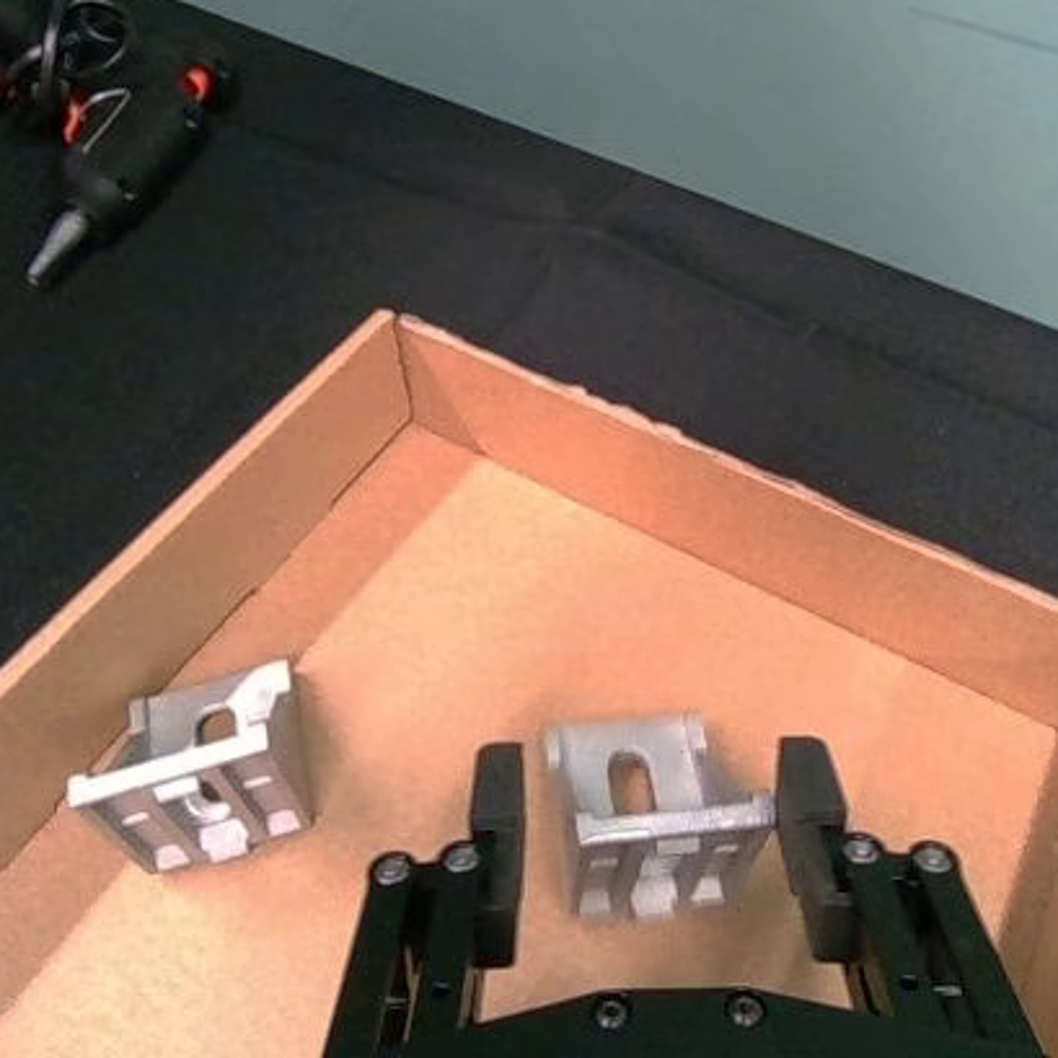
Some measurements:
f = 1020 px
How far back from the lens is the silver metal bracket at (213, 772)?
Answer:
18.2 cm or so.
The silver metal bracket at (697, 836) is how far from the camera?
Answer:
It's roughly 17.7 cm from the lens.
